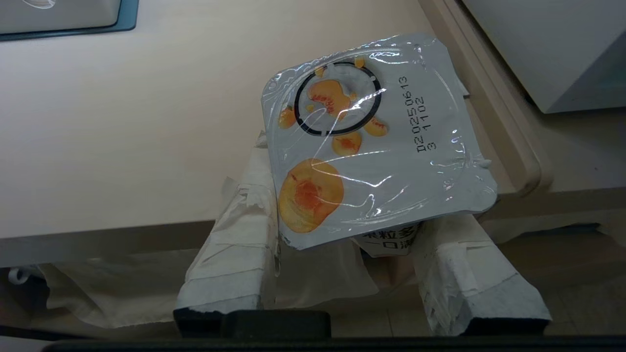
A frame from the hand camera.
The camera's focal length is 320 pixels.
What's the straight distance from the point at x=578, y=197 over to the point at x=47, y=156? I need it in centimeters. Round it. 56
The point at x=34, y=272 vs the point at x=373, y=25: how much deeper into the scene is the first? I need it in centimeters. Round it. 15
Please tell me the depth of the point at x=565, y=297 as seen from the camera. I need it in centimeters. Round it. 116
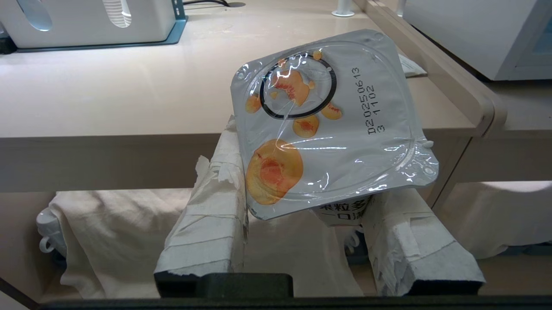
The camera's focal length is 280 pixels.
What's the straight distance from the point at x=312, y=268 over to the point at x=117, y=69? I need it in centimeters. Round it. 56
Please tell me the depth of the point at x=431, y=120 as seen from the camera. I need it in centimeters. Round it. 34
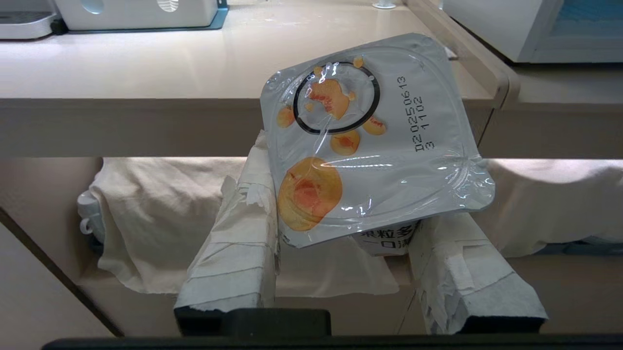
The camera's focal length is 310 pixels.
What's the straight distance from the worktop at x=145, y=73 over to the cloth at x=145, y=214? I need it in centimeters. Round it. 39
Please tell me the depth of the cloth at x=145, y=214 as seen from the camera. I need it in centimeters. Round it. 73
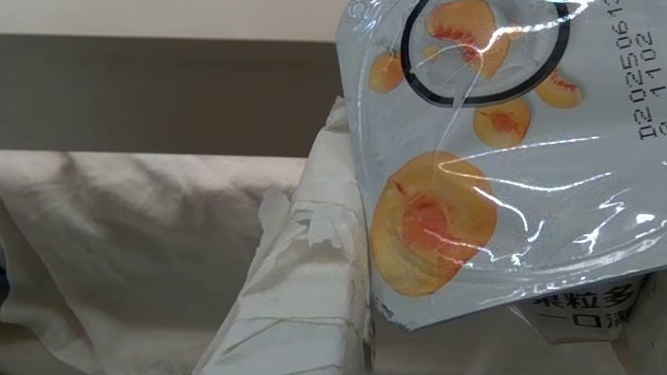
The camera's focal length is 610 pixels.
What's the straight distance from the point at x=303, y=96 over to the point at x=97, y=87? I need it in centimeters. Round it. 11
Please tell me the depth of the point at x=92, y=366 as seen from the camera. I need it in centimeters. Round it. 75
